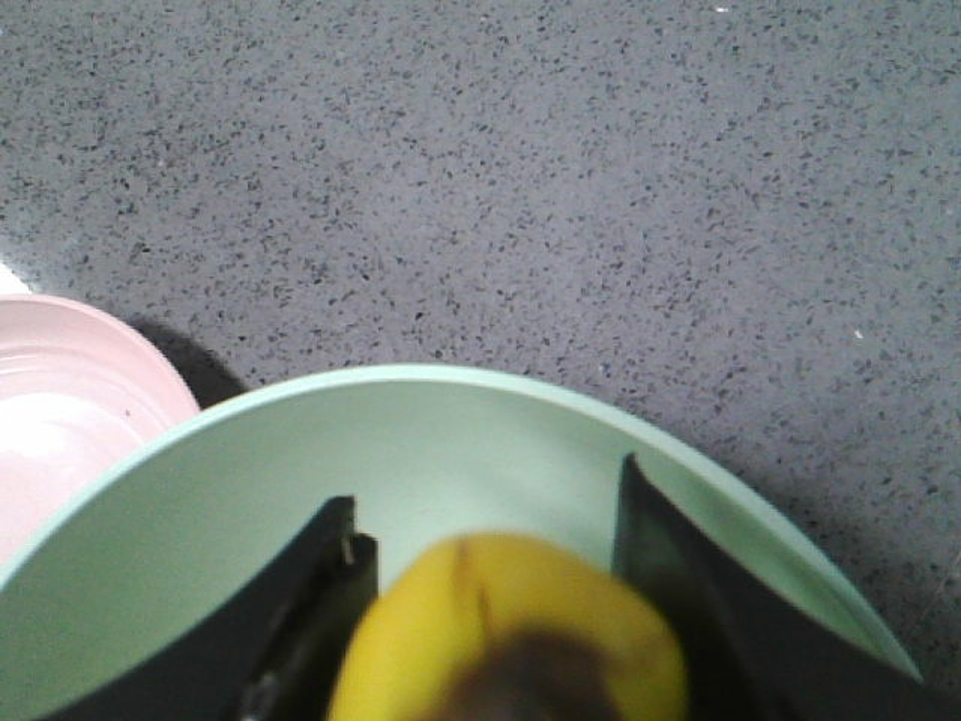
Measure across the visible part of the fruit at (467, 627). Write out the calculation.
True size: about 3.6 cm
Endpoints: (356, 627), (668, 627)
Size in pixels = 668 - 356 = 312 px
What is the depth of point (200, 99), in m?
0.309
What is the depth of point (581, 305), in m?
0.251
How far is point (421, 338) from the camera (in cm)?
25.6
